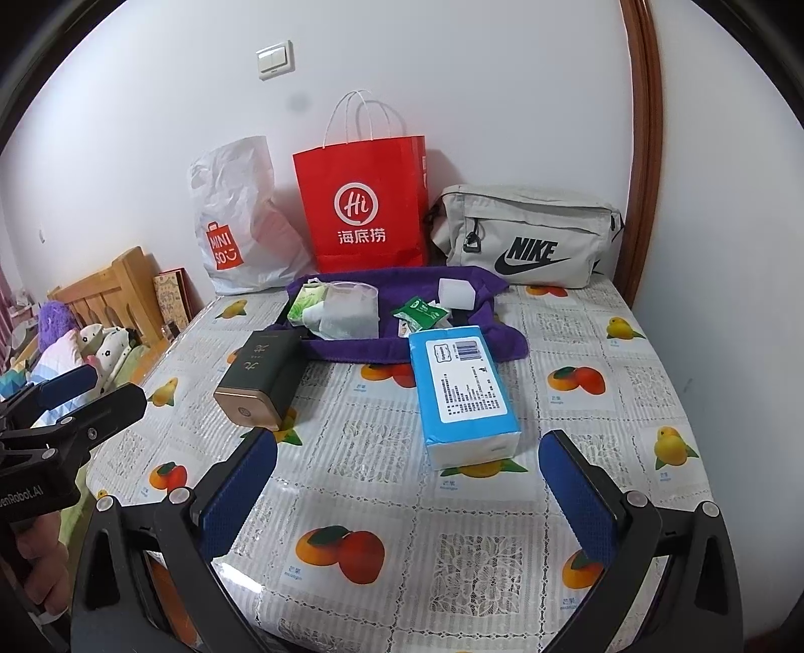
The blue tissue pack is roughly 8.8 cm across.
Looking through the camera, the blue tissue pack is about 29.4 cm away.
